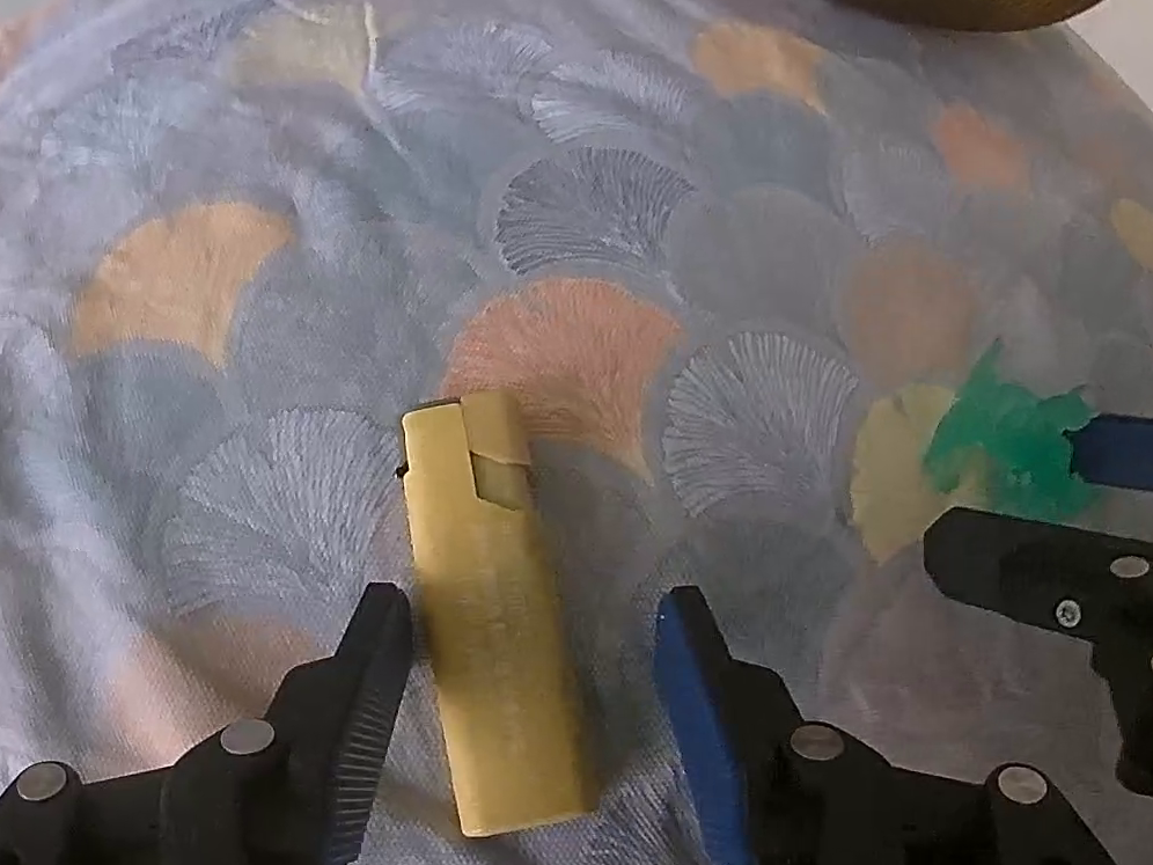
the yellow lighter width across	2.4 centimetres
larger camera distance the yellow lighter or the patterned cloth	the patterned cloth
